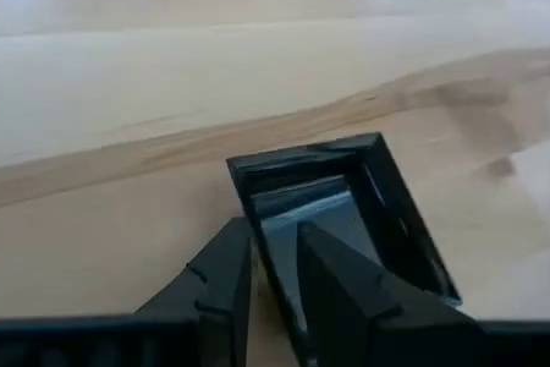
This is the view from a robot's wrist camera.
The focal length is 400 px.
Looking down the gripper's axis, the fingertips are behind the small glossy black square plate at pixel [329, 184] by 1.1 inches.
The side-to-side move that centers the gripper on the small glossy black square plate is 0.8 inches right.
